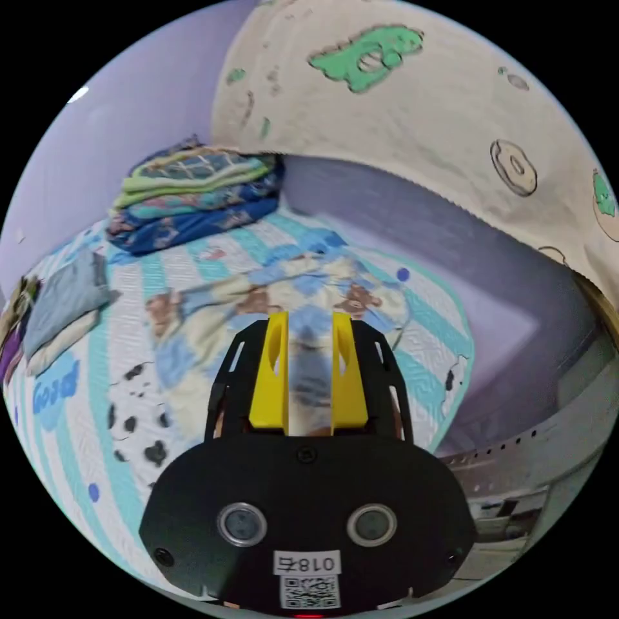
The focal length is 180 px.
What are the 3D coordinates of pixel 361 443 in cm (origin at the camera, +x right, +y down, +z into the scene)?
(1.5, 3.9, 4.7)

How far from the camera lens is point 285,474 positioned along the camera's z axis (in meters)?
0.039

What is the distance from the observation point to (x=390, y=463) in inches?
1.60

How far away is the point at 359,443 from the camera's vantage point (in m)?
0.047

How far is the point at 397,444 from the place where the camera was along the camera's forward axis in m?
0.045

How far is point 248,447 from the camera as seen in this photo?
4.5 cm

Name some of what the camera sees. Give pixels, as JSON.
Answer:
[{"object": "blue patterned shorts", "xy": [271, 290]}, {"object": "dinosaur-print curtain", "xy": [451, 97]}]

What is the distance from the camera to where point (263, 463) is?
0.041 m

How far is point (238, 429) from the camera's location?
0.182 ft

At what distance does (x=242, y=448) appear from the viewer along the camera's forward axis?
44mm
